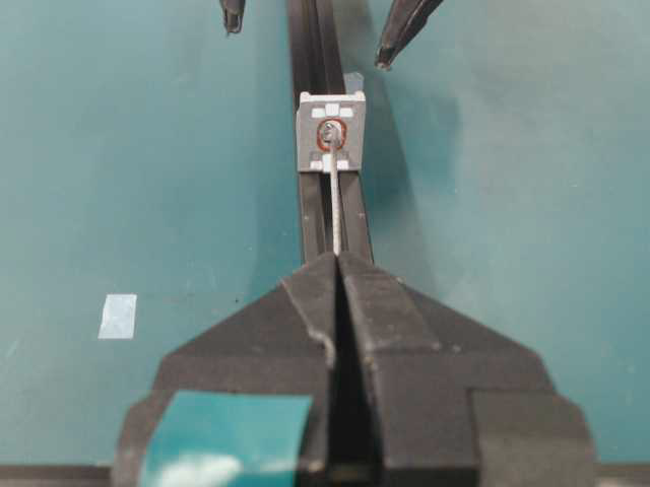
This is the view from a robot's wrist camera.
<question>Which object, point (x=286, y=323) or point (x=248, y=92), has more distance to the camera?</question>
<answer>Point (x=248, y=92).</answer>
<question>How far away does point (x=220, y=278) sit from the point where this was shot?</question>
<answer>22.4 centimetres.</answer>
<question>Estimate how far from the lens point (x=207, y=235) is.</question>
<answer>23.7 centimetres.</answer>
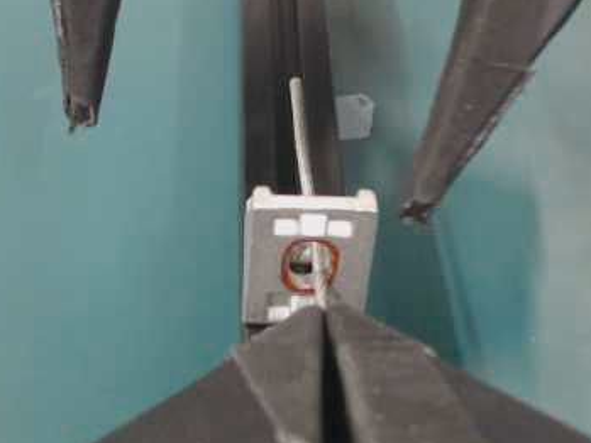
<question>Which object, point (x=5, y=105) or point (x=314, y=166), has more distance to the camera?</question>
<answer>Point (x=5, y=105).</answer>
<question>How far away does point (x=464, y=347) sit from the point where this was shot?</question>
<answer>23.0 centimetres.</answer>
<question>Estimate how far from the lens point (x=420, y=301) is.</question>
<answer>23.8 centimetres.</answer>
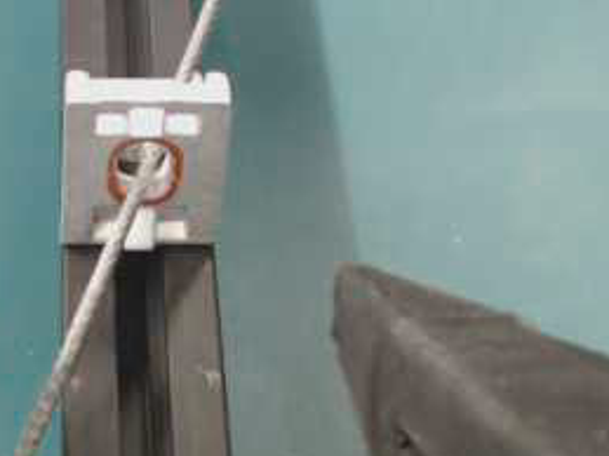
<question>Which object, point (x=17, y=365) or point (x=163, y=95), has more distance to the camera?</question>
<answer>Point (x=17, y=365).</answer>
<question>How far away does point (x=271, y=299) sit from the point where this was shot?</question>
<answer>23.6 centimetres.</answer>
<question>Estimate how far from the lens point (x=502, y=304) is.</question>
<answer>24.1 centimetres.</answer>
